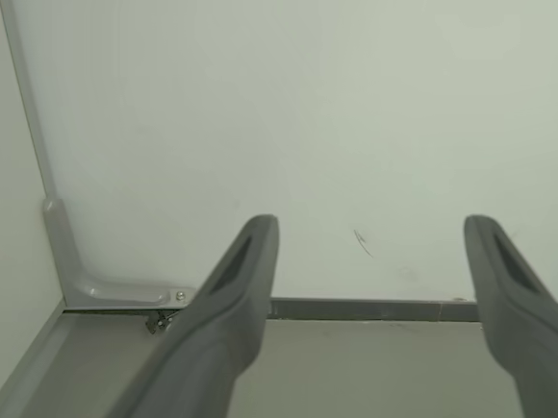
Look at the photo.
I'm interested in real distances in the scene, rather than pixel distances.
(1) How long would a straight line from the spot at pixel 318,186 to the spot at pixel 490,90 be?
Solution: 12.1 inches
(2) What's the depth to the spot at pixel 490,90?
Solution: 25.4 inches
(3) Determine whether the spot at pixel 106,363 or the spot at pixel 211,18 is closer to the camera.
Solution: the spot at pixel 211,18
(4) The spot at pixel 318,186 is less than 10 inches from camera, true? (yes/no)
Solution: no
